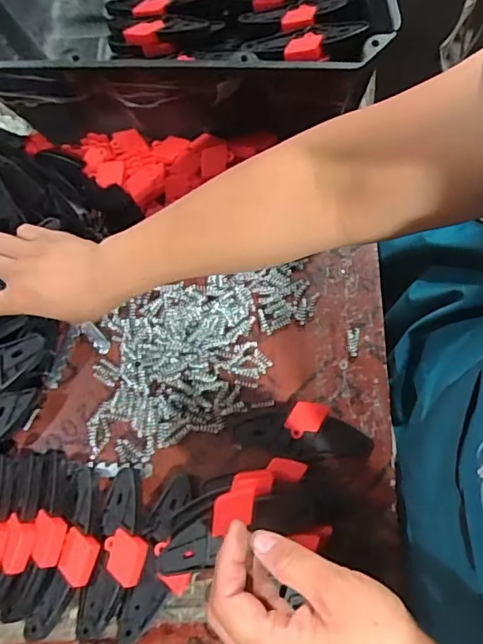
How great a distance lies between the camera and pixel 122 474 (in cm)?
46.5

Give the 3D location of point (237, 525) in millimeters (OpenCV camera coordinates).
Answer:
(2, 118, 299)

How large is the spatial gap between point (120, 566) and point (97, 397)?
0.152 metres

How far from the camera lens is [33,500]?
45.5 centimetres

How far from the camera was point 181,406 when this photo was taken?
1.587 ft

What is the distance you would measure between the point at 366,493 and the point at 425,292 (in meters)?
0.200

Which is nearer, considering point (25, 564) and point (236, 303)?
point (25, 564)

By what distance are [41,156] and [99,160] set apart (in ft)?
0.181

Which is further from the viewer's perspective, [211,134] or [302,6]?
[211,134]

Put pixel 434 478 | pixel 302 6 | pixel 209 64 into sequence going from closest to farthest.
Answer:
pixel 434 478, pixel 209 64, pixel 302 6

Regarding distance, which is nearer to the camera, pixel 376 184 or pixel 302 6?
pixel 376 184

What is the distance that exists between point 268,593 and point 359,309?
273 mm

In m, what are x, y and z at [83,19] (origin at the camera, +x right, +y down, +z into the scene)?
(-0.206, -0.416, 0.704)

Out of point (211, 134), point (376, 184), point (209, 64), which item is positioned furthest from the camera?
point (211, 134)

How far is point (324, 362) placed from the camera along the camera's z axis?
0.483 m

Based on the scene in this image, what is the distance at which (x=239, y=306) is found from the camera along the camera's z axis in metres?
0.507

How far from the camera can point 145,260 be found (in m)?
0.385

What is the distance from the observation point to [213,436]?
0.474 metres

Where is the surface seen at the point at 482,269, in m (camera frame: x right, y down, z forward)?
(0.239, -0.051, 0.443)

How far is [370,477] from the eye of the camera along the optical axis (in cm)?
44.0

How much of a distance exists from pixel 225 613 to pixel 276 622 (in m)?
0.028

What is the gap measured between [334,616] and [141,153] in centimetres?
49.6

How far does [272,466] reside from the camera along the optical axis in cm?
43.6
